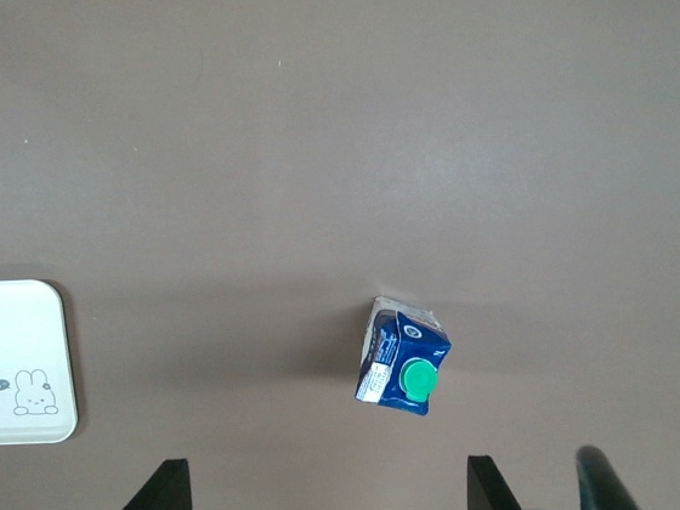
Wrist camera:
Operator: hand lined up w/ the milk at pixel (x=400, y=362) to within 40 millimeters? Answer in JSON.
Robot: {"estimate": false}
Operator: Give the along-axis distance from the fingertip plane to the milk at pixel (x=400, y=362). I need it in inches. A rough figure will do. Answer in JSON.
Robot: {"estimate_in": 10}
